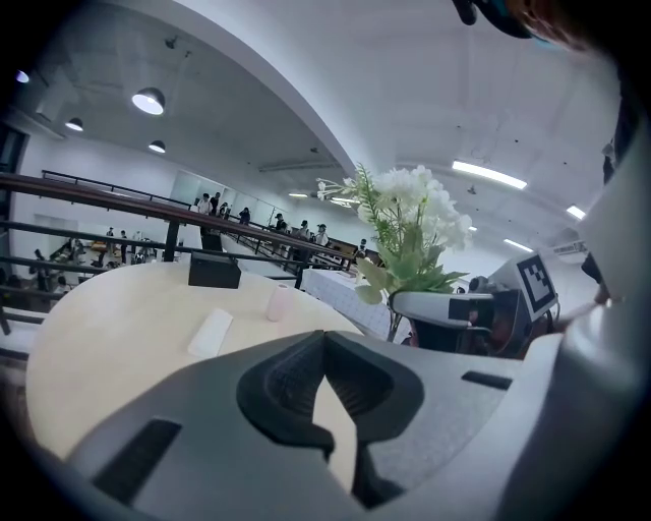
Going straight from the vase seen at (277, 302) to the surface at (327, 390) covers 29.4 centimeters.
The vase seen at (277, 302) lies at roughly 47.6 centimeters from the camera.
Measured from the camera, the surface at (330, 213) is 516.5 centimeters away.
